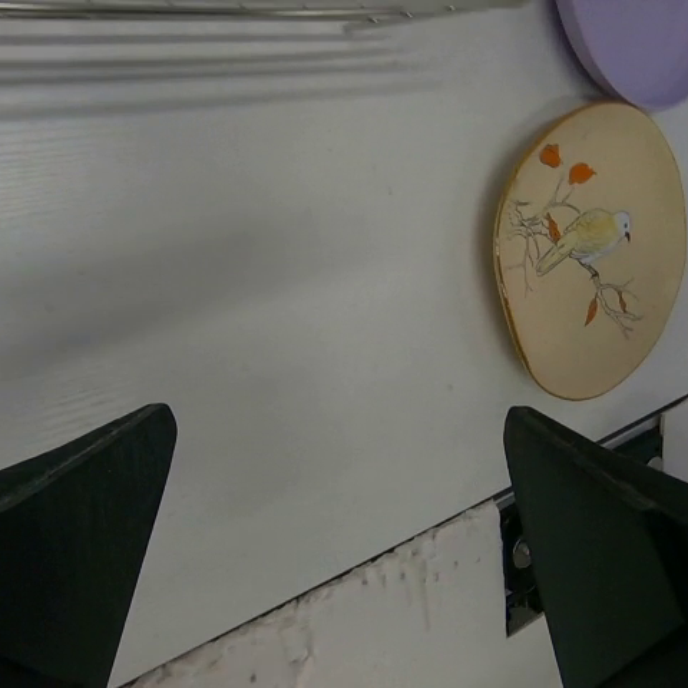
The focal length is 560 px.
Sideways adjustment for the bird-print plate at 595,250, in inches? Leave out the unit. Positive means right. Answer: 6.9
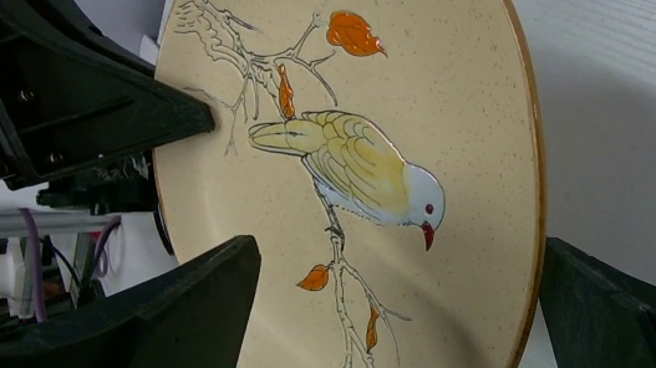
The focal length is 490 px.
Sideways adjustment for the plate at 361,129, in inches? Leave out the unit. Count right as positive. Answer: -0.5
